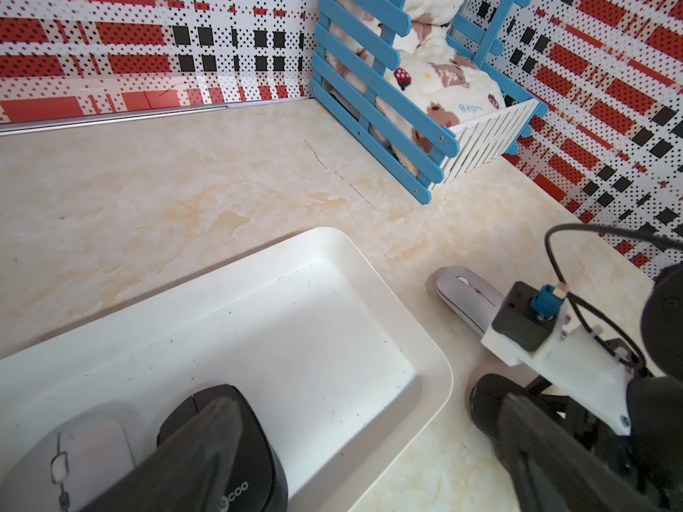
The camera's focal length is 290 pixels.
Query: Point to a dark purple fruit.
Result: No dark purple fruit visible
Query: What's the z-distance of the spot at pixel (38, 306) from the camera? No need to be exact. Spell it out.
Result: Twenty-five centimetres
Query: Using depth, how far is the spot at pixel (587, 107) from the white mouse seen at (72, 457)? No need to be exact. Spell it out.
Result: Seventy-five centimetres
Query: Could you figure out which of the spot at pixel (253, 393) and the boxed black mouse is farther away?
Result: The spot at pixel (253, 393)
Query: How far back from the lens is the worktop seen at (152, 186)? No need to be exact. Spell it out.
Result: Thirty-four centimetres
